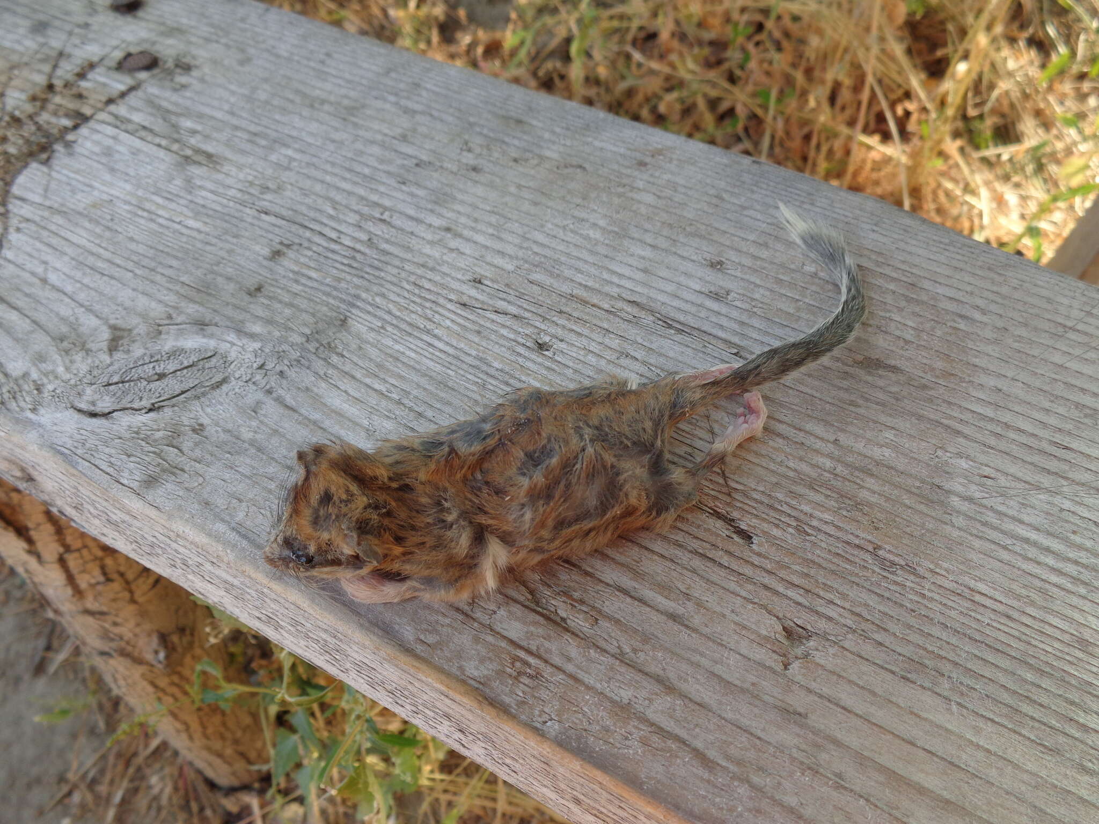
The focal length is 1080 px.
[INFO] gripper opening for the dead dormouse at (529, 473): 4.0 centimetres
